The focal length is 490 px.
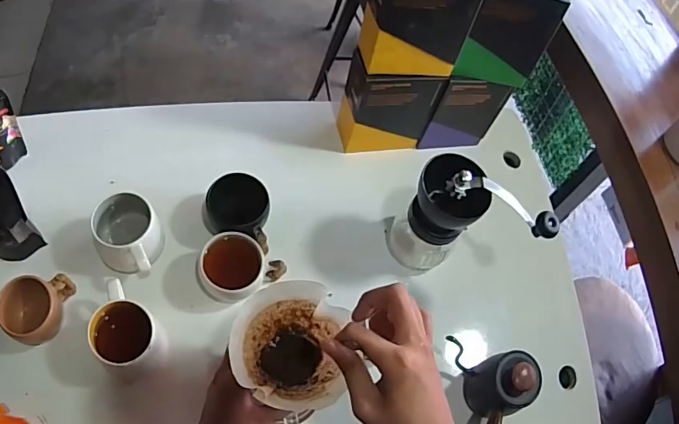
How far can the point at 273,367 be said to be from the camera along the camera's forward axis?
0.445 meters

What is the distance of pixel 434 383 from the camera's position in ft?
1.160

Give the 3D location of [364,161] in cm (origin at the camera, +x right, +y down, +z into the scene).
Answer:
(3.9, -7.6, 74.8)

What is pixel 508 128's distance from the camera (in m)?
0.814

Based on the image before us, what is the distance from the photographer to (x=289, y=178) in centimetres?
70.9

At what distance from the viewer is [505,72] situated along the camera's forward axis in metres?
0.634

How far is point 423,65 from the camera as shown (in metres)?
0.610

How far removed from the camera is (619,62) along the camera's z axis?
0.767 m

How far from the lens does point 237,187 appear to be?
0.621 metres

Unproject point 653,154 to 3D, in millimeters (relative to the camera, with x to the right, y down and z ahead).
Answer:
(510, -93, 666)

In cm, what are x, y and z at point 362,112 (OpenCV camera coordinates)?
(3.4, -13.6, 66.7)

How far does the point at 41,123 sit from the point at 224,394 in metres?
0.529

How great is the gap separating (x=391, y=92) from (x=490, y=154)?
0.871 feet

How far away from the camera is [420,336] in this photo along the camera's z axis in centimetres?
36.1

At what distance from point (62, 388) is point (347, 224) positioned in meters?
0.435
